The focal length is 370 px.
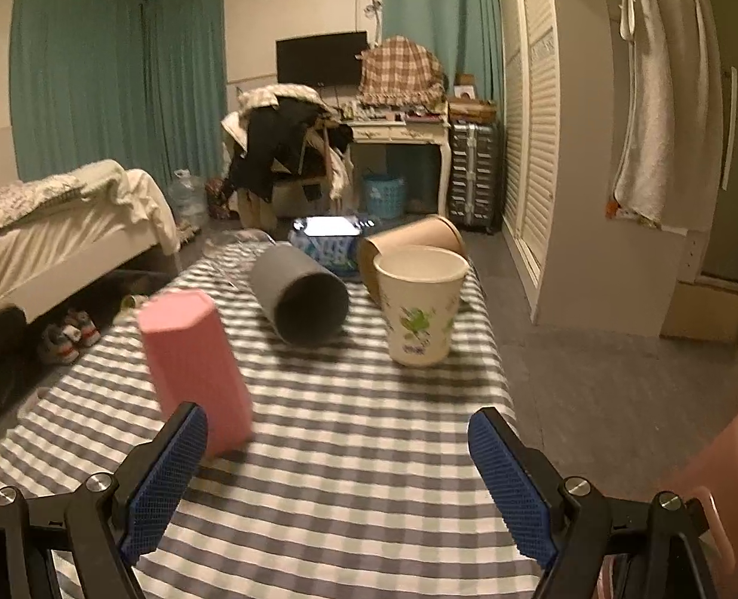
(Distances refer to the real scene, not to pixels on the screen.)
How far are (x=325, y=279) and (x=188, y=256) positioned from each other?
202.8cm

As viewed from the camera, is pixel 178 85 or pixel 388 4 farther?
pixel 178 85

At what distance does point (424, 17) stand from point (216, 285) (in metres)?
2.69

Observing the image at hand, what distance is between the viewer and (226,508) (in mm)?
176

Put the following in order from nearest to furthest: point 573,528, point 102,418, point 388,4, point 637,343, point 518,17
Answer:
point 573,528
point 102,418
point 637,343
point 518,17
point 388,4

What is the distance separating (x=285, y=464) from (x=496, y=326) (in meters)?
1.24

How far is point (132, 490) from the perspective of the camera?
6.0cm

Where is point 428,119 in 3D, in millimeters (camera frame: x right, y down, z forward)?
(388, -1128, 2110)

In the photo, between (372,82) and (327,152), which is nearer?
(327,152)

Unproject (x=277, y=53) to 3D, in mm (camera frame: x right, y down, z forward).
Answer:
(-688, -1979, 2408)

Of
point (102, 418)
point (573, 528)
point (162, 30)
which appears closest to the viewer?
point (573, 528)

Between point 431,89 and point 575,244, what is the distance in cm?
169.6

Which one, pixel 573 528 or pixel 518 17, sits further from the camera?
pixel 518 17

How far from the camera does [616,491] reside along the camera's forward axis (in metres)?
0.65

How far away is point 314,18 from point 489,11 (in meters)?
1.34

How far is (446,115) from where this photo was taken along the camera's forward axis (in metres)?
2.16

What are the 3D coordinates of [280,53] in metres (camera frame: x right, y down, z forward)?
(-0.662, -1.971, 2.404)

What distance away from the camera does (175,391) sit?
18.6 cm

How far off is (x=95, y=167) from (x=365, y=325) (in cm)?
150.0

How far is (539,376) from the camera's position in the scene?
1.07 metres

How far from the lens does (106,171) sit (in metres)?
1.15

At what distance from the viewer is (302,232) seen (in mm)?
429

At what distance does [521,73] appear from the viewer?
160.1 centimetres
